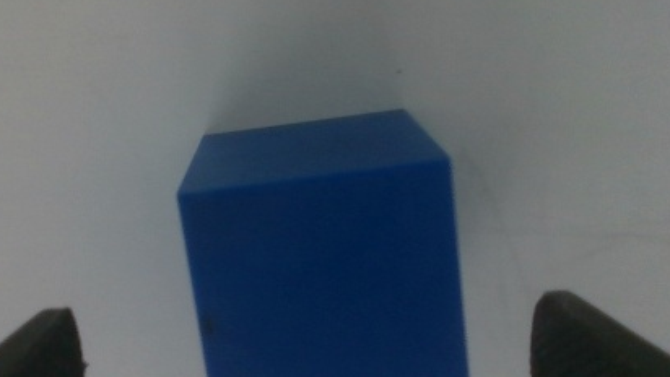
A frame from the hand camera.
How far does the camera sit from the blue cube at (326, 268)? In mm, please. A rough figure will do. Around 136 millimeters
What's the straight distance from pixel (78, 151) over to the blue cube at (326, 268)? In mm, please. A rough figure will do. Around 76 millimeters
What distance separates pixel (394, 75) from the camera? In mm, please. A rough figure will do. Around 175 millimeters
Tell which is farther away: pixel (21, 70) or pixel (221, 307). Pixel (21, 70)
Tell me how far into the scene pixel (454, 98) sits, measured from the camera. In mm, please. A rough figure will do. Around 178 millimeters
